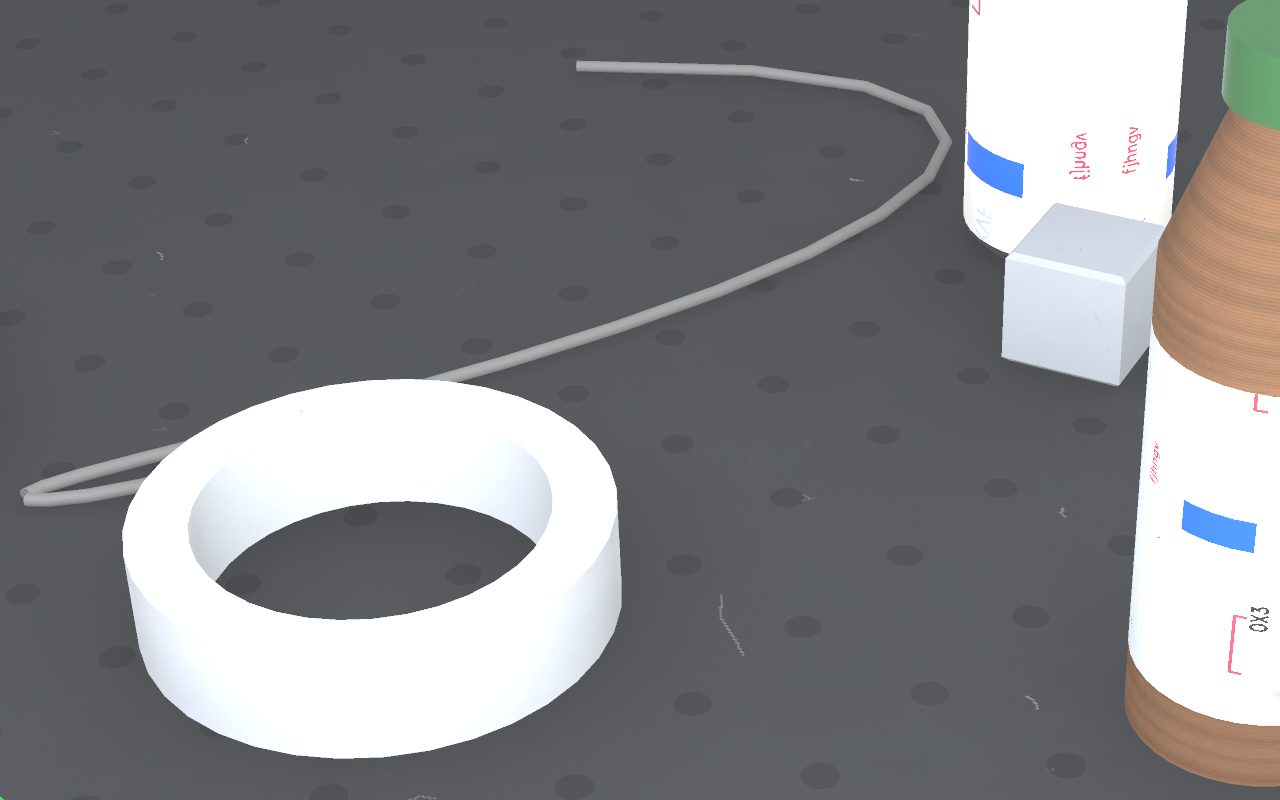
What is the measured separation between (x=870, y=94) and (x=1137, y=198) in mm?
122

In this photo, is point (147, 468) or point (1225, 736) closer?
point (1225, 736)

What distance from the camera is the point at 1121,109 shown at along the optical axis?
0.654 metres

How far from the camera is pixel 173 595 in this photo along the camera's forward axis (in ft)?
1.768

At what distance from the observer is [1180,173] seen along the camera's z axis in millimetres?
724

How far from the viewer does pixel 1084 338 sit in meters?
0.632

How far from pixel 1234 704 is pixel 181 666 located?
20.5 centimetres

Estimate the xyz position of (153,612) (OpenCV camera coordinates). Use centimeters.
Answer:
(-9.7, 4.2, 53.8)

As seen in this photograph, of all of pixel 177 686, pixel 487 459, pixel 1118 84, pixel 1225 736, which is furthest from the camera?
pixel 1118 84

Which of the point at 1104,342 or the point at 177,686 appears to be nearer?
the point at 177,686

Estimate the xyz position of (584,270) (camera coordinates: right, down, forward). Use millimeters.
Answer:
(-14, -33, 692)

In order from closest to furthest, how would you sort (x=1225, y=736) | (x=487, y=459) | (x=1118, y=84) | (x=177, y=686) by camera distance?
(x=1225, y=736) → (x=177, y=686) → (x=487, y=459) → (x=1118, y=84)

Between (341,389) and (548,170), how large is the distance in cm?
15.6

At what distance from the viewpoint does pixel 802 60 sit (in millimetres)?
793

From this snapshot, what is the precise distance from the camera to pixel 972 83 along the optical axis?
0.672 meters

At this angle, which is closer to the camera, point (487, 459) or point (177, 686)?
point (177, 686)

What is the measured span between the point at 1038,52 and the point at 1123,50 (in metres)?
0.020

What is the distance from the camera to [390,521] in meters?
0.600

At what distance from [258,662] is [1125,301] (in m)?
0.223

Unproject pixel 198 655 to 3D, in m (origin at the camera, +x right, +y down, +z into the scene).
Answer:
(-0.087, 0.050, 0.531)

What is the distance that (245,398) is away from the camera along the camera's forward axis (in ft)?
2.120

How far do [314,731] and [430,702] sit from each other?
2.4 cm

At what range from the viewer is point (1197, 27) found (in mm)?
802
